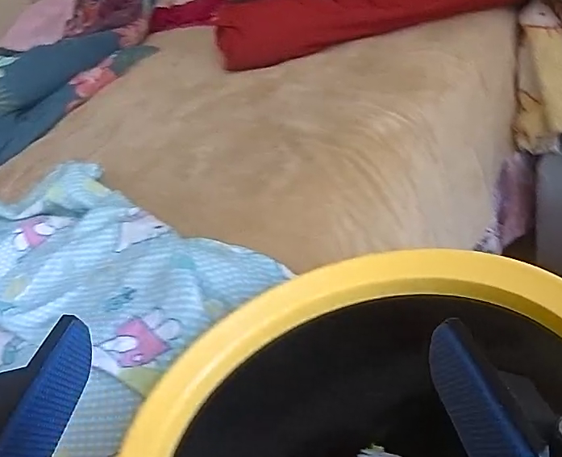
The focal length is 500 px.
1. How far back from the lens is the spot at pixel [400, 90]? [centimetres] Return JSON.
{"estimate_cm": 53.8}
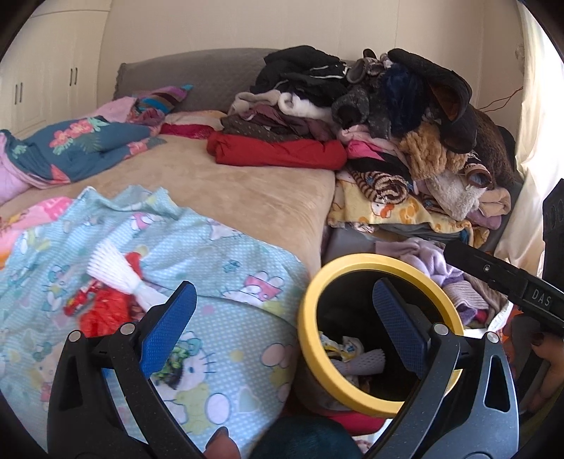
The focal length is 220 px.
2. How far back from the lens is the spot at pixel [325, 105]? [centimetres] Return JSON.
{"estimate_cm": 80.4}
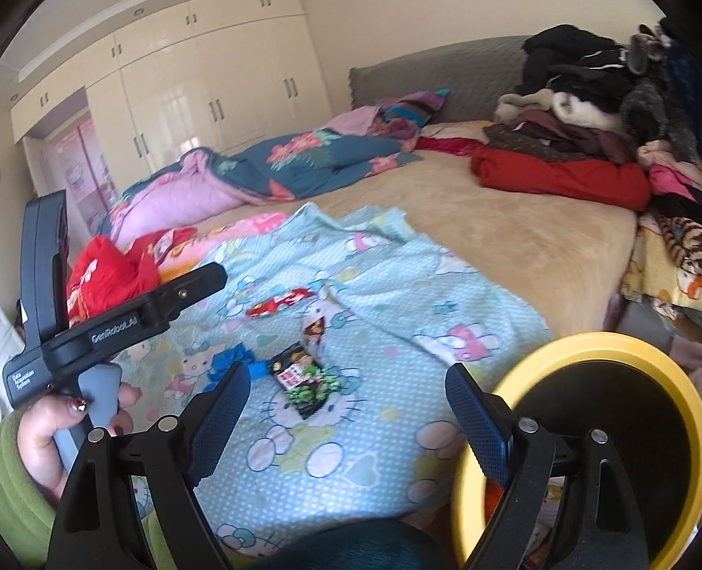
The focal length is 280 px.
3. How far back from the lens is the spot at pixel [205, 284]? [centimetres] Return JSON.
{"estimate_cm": 15.2}
